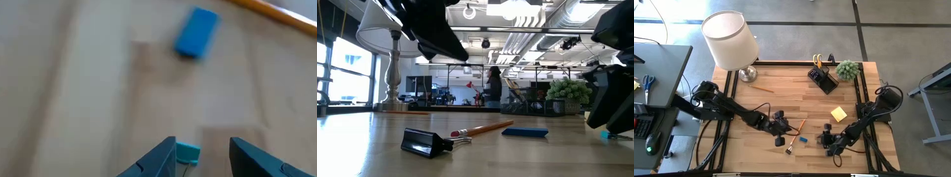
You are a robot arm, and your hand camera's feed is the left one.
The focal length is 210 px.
Tell the distance of the fingers tips to the tiny teal clip @ x=187, y=153. (Unit: inches) Tell me briefly.

That's about 0.4 inches.

